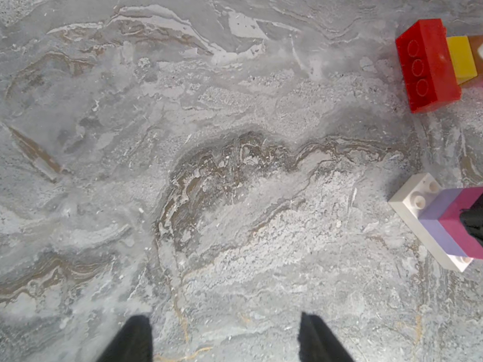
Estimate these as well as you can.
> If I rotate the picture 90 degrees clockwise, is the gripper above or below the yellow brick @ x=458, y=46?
above
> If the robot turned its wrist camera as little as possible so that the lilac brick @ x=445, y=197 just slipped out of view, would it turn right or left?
left
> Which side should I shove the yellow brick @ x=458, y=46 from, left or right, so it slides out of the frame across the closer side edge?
left
